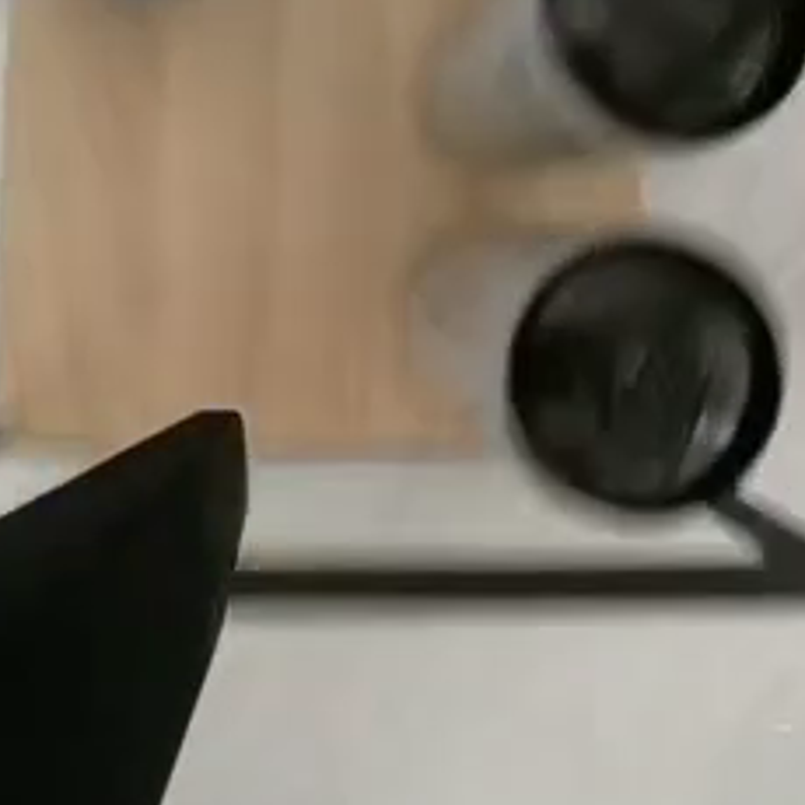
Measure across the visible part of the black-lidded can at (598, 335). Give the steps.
True span: about 4.9 cm
Endpoints: (598, 236), (598, 502)
Apparent span = 502 - 236 = 266 px
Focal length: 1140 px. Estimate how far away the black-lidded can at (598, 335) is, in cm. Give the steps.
Distance from the camera = focal length * true span / apparent span = 1140 * 4.9 / 266 = 21.0 cm
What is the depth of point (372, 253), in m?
0.354
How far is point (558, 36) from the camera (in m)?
0.206
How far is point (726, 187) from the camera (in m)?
0.428
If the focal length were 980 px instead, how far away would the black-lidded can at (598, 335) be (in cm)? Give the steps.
Distance from the camera = focal length * true span / apparent span = 980 * 4.9 / 266 = 18.1 cm
